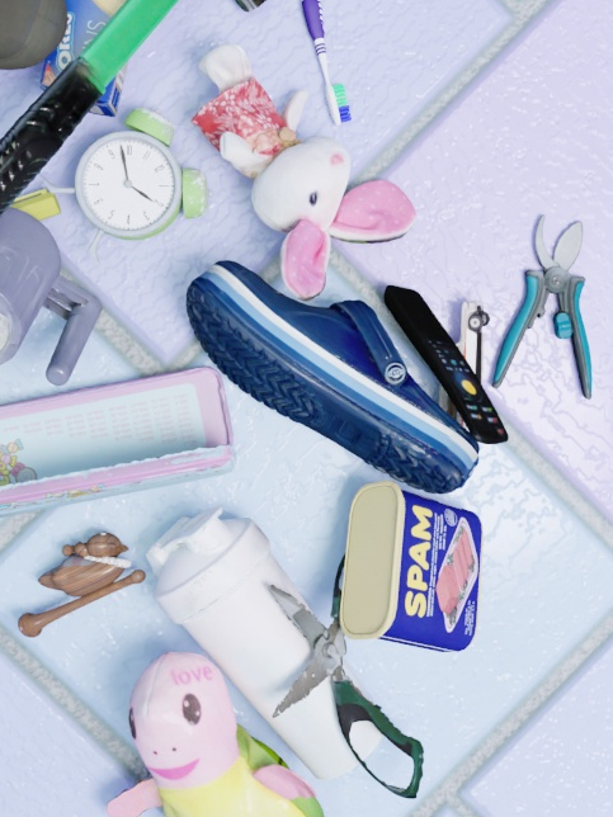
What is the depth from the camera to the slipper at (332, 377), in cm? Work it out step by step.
Opposite edges: (190, 283), (479, 447)
Actual size parallel to the image plane ≈ 25.1 cm
Apparent size = √((479 − 190)² + (447 − 283)²) = 332 px
Focal length ≈ 1160 px
Distance = focal length × actual size ÷ apparent size = 1160 × 25.1 ÷ 332 = 87.7 cm
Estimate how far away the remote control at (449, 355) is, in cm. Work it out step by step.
Opposite edges: (394, 285), (498, 443)
Actual size parallel to the image plane ≈ 14.3 cm
Apparent size = √((498 − 394)² + (443 − 285)²) = 189 px
Distance = focal length × actual size ÷ apparent size = 1160 × 14.3 ÷ 189 = 87.8 cm
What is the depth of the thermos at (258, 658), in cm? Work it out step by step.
Opposite edges: (171, 525), (358, 767)
Actual size parallel to the image plane ≈ 23.3 cm
Apparent size = √((358 − 171)² + (767 − 525)²) = 306 px
Distance = focal length × actual size ÷ apparent size = 1160 × 23.3 ÷ 306 = 88.3 cm
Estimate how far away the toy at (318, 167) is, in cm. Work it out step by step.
Opposite edges: (222, 44), (365, 242)
Actual size parallel to the image plane ≈ 18.2 cm
Apparent size = √((365 − 222)² + (242 − 44)²) = 244 px
Distance = focal length × actual size ÷ apparent size = 1160 × 18.2 ÷ 244 = 86.5 cm
